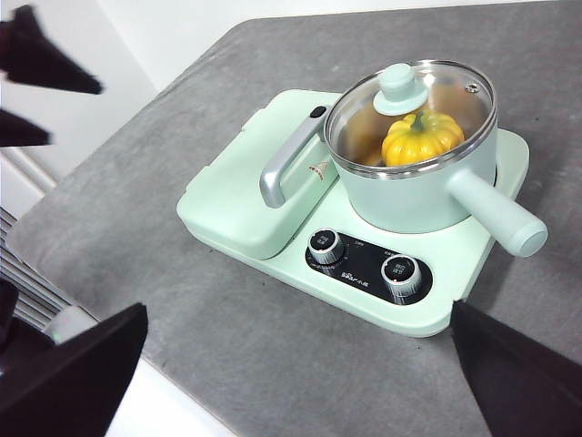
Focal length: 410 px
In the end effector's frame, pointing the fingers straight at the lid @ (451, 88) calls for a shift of 14.6 centimeters to the right and 4.4 centimeters up.
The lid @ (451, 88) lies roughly 34.3 centimeters from the fingertips.
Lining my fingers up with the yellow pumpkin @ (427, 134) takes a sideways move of 12.9 centimeters to the right.
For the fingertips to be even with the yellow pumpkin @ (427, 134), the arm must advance 30.7 centimeters.
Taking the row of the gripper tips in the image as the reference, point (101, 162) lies above it.
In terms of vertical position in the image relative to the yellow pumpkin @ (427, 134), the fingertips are further down.
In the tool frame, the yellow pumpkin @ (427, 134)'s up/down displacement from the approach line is 0.1 centimeters up.
